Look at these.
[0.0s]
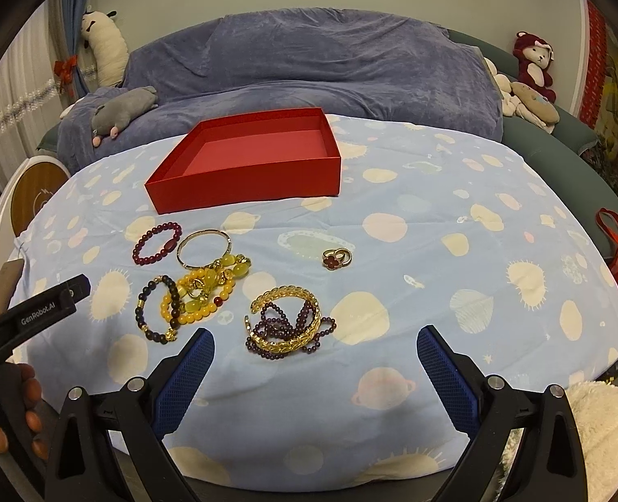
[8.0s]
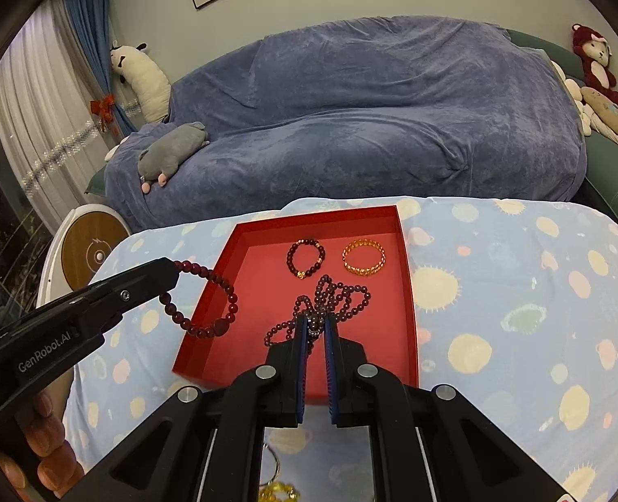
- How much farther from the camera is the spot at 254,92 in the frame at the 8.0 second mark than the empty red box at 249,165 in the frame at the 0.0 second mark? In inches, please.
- 33.8 inches
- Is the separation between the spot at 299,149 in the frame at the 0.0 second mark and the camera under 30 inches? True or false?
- true
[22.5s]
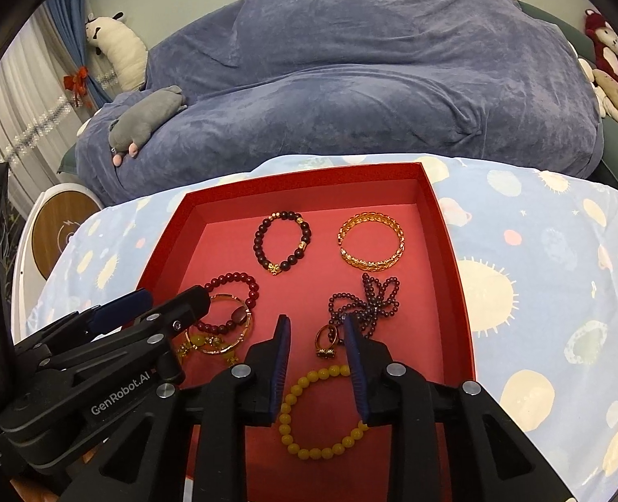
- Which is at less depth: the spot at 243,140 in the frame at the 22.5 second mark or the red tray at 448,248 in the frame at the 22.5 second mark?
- the red tray at 448,248 in the frame at the 22.5 second mark
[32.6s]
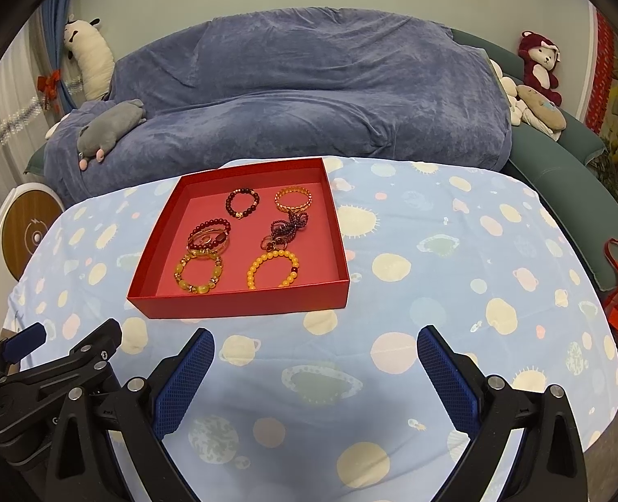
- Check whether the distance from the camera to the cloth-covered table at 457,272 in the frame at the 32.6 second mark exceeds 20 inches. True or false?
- false
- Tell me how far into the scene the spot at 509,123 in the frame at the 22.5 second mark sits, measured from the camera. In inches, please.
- 18.7 inches
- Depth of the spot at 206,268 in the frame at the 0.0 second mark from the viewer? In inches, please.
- 8.9 inches
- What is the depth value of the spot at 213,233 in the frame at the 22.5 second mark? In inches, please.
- 10.6 inches
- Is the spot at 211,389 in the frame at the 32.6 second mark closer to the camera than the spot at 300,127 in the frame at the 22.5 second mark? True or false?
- true
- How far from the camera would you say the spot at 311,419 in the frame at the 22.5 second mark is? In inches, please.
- 5.3 inches
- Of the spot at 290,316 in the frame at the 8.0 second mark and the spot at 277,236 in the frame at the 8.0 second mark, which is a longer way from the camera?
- the spot at 277,236 in the frame at the 8.0 second mark
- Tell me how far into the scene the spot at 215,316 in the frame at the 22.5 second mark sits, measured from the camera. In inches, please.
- 7.9 inches
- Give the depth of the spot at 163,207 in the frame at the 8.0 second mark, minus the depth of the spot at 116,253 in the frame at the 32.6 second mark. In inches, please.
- 26.4 inches
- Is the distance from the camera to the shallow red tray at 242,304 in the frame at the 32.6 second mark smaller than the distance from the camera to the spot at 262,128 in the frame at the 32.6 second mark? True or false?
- true
